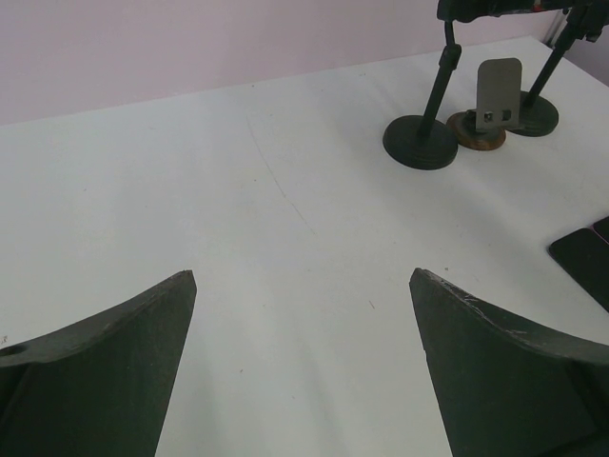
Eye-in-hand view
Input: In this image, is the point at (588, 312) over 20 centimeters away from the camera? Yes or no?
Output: Yes.
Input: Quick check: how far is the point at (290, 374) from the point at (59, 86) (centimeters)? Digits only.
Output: 53.7
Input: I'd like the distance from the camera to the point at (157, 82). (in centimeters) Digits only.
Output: 59.8
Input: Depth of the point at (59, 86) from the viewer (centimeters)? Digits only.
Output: 55.0
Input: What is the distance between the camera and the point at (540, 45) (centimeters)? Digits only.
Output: 78.7
